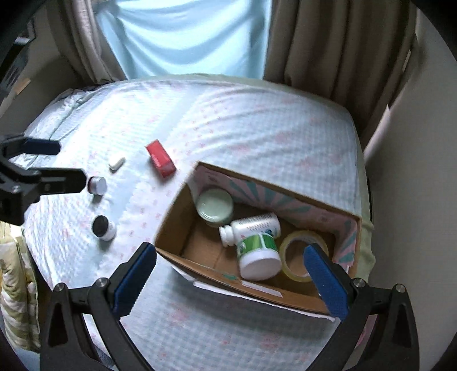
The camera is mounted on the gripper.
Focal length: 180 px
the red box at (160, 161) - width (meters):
0.044
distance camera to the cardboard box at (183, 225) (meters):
0.312
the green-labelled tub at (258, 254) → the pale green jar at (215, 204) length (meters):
0.125
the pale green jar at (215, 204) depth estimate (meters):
0.326
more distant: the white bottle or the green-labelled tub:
white bottle
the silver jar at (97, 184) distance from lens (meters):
0.377
